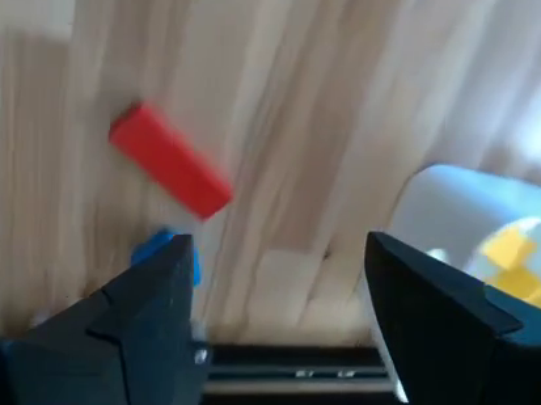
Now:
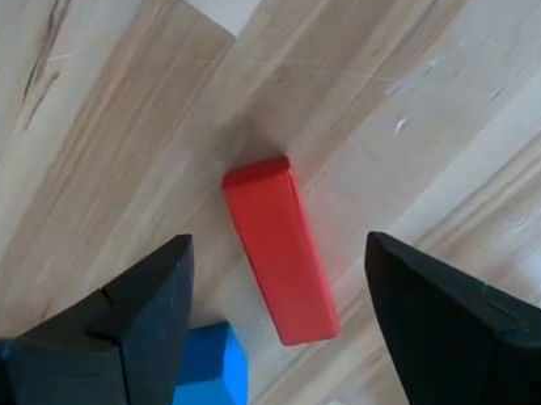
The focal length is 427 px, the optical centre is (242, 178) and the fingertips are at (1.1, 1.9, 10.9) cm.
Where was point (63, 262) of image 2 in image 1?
[39, 235]
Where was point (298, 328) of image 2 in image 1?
[204, 204]
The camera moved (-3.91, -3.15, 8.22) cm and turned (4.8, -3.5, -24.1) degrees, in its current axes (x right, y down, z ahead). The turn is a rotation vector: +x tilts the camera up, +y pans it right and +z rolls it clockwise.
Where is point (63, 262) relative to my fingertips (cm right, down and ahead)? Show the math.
Match in image 1: (39, 235)
Lens distortion: small
Without the rotation = (39, 235) rotated by (-4.8, 3.5, 24.1) degrees = (56, 187)
Disparity in y = 187 − 262 = -75 px
Pixels from centre = 187 − 178 = 9 px
Depth = (focal length × move down − pixels from centre × move ahead) / disparity = (427 × (-3.15) − 9 × 8.22) / (-75) = (-1345.05 − 73.98) / (-75) = -1419.03 / (-75) = 18.9 cm
Right of the camera = (x − centre x) × depth / focal length = (63 − 242) × 18.9 / 427 = -7.9 cm
Down from the camera = (y − centre y) × depth / focal length = (262 − 178) × 18.9 / 427 = 3.7 cm
From the fingertips = (right, down, depth) − fingertips = (-7.9, 3.7, 18.9) − (1.1, 1.9, 10.9) = (-9.0, 1.8, 8.0) cm
Between the fingers? no
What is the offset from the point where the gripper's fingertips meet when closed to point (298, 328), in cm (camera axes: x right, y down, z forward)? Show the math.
Match in image 1: (204, 204)
Lens distortion: small
Without the rotation = (204, 204) rotated by (-4.8, 3.5, 24.1) degrees = (215, 226)
Disparity in y = 226 − 328 = -102 px
Pixels from centre = 226 − 178 = 48 px
Depth = (focal length × move down − pixels from centre × move ahead) / disparity = (427 × (-3.15) − 48 × 8.22) / (-102) = (-1345.05 − 394.56) / (-102) = -1739.61 / (-102) = 17.1 cm
Right of the camera = (x − centre x) × depth / focal length = (298 − 242) × 17.1 / 427 = 2.2 cm
Down from the camera = (y − centre y) × depth / focal length = (328 − 178) × 17.1 / 427 = 6.0 cm
From the fingertips = (right, down, depth) − fingertips = (2.2, 6.0, 17.1) − (1.1, 1.9, 10.9) = (1.1, 4.1, 6.2) cm
Between the fingers? no
